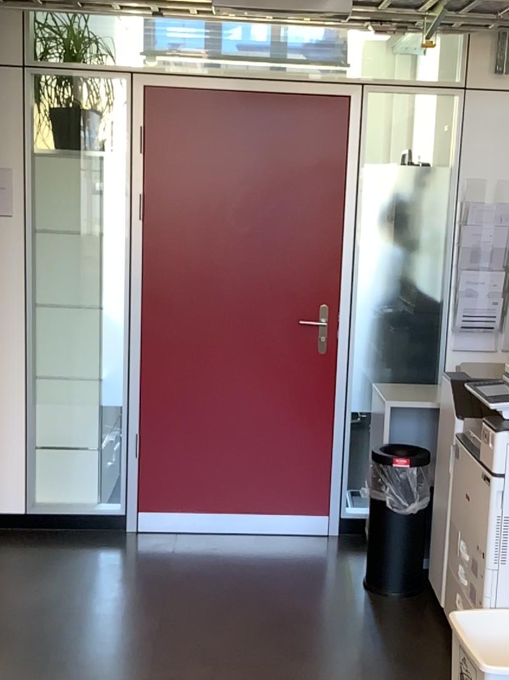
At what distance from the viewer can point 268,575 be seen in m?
4.36

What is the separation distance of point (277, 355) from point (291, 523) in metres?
0.85

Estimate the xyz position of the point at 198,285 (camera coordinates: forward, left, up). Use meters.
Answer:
(4.69, 0.26, 0.25)

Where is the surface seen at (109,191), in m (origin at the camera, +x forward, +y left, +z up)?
(4.72, 0.68, 0.69)

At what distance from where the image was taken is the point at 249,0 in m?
3.54

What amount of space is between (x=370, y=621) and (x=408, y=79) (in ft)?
7.86

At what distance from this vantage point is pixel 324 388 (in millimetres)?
4776

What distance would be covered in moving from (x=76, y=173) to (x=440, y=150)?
1700mm

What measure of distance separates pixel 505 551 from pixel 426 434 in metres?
1.11

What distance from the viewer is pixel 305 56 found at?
4513 mm

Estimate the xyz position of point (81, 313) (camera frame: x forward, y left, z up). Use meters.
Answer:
(4.85, 0.83, 0.13)

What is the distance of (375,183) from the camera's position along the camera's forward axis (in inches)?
185

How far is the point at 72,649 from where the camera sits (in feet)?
11.8

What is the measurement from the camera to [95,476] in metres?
4.90

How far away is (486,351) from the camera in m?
4.56

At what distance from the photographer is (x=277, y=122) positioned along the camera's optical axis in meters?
4.58
